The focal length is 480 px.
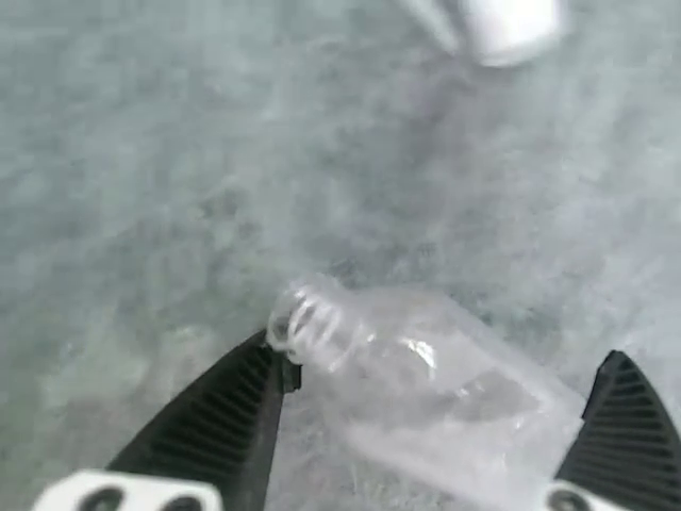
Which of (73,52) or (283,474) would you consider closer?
(73,52)

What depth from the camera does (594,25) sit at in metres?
0.126

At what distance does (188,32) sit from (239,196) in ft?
0.115

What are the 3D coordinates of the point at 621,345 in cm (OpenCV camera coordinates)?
(10.0, 3.3, 17.8)

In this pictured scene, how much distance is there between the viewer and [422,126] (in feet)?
0.395

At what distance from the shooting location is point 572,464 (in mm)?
81

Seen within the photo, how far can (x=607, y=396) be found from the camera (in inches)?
3.80

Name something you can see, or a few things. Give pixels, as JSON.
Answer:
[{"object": "uncapped bottle", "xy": [420, 393]}]

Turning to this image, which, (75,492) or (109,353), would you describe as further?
(109,353)

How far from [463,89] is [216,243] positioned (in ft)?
0.235

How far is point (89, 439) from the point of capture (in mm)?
120

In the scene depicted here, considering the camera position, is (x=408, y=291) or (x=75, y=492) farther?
(x=408, y=291)

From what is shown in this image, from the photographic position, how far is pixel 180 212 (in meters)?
0.109

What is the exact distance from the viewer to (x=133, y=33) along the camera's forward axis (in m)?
0.094

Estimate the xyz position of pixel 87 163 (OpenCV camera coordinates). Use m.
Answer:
(-0.054, -0.019, 0.099)

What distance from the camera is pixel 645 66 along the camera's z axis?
5.39 inches

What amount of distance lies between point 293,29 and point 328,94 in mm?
15

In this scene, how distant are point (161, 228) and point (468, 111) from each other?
8.0cm
